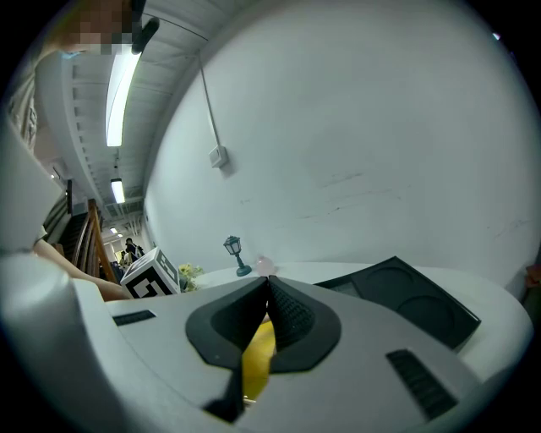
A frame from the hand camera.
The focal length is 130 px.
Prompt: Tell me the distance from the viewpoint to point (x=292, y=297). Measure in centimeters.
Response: About 7.1 cm

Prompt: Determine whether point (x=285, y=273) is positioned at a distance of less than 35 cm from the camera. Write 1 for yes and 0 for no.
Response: 0

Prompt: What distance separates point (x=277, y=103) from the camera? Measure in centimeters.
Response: About 40.7 cm

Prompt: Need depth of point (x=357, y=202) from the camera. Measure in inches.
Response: About 13.8 in

